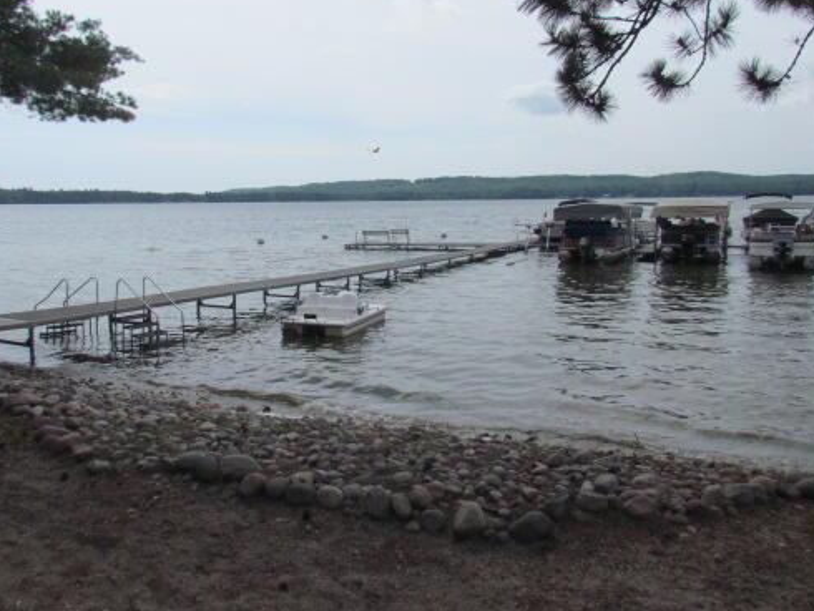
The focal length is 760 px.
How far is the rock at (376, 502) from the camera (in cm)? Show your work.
Edge pixels: (378, 486), (378, 519)
Physical size ~ 21.5 cm
Apparent size = 519 - 486 = 33 px
Distance = focal length * physical size / apparent size = 760 * 21.5 / 33 = 495.2 cm
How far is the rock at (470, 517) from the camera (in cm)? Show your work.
Edge pixels: (469, 500), (469, 537)
Physical size ~ 23.2 cm
Apparent size = 537 - 500 = 37 px
Distance = focal length * physical size / apparent size = 760 * 23.2 / 37 = 476.5 cm
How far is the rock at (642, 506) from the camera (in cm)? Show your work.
Edge pixels: (621, 505), (659, 505)
Physical size ~ 24.7 cm
Apparent size = 659 - 621 = 38 px
Distance = focal length * physical size / apparent size = 760 * 24.7 / 38 = 494.0 cm
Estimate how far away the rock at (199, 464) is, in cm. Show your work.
Edge pixels: (173, 464), (219, 465)
Physical size ~ 33.4 cm
Apparent size = sqrt((219 - 173)**2 + (465 - 464)**2) = 46 px
Distance = focal length * physical size / apparent size = 760 * 33.4 / 46 = 551.8 cm
